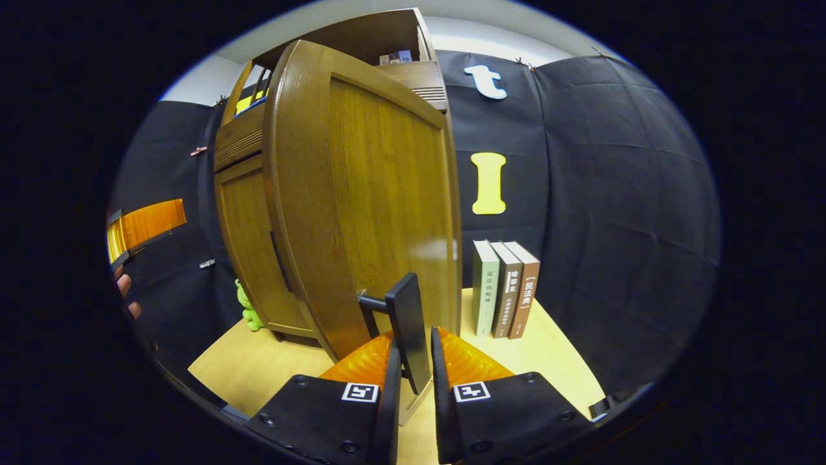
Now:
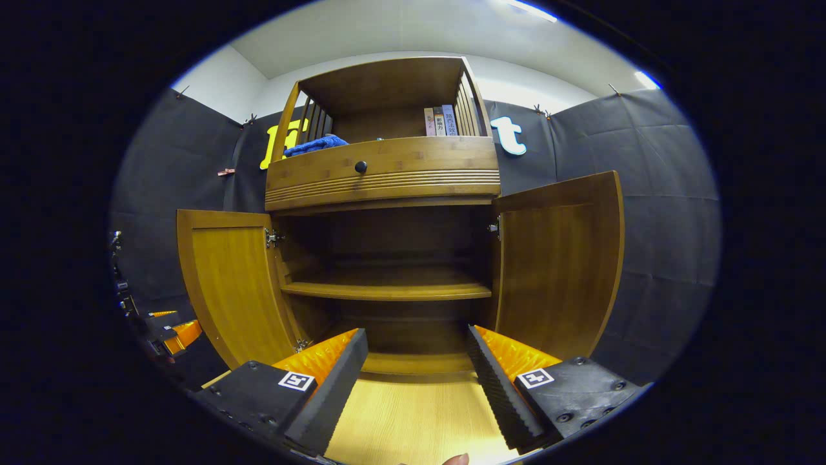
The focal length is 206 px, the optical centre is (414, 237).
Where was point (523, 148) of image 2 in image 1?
[502, 93]
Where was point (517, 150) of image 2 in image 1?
[496, 95]
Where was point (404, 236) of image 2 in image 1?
hidden
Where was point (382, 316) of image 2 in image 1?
hidden
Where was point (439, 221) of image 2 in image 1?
hidden
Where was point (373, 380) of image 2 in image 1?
hidden
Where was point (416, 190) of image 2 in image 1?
hidden
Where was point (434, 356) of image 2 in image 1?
hidden
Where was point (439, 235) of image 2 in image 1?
hidden
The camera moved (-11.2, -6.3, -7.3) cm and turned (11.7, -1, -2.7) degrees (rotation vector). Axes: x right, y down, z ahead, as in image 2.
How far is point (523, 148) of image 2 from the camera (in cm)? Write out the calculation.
Same point in image 1: (502, 93)
Lens distortion: too large to triangulate
Depth: about 91.0 cm
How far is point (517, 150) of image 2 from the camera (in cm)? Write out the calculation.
Same point in image 1: (496, 95)
Lens distortion: too large to triangulate
Depth: about 91.0 cm
